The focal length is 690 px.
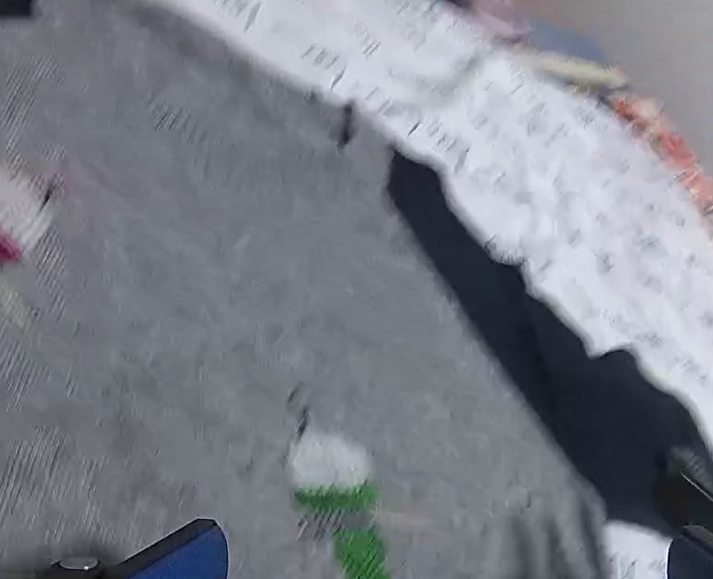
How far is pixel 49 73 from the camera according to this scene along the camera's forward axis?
0.235 meters

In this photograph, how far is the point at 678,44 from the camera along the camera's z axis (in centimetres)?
174.9

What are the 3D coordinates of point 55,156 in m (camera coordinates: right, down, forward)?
(-0.104, -0.047, 0.218)

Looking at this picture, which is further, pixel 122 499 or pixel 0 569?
pixel 122 499

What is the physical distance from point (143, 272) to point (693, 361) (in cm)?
46.3

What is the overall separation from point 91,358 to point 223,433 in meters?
0.046

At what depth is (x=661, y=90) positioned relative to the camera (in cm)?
180.8

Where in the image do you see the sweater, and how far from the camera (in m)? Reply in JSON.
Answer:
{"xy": [96, 320], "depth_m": 0.196}

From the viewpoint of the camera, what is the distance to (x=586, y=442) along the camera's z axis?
335 millimetres

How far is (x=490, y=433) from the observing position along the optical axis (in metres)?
0.289

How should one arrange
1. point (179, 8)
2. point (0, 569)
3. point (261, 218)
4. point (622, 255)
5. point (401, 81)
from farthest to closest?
point (622, 255) > point (401, 81) > point (179, 8) > point (261, 218) > point (0, 569)

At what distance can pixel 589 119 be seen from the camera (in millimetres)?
722

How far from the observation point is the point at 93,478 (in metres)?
0.166

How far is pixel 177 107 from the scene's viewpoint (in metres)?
0.275

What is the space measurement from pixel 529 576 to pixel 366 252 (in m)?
0.155

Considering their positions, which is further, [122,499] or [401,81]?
[401,81]

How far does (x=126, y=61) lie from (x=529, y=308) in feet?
0.811

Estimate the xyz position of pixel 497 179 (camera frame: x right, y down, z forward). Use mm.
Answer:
(93, -75, 455)
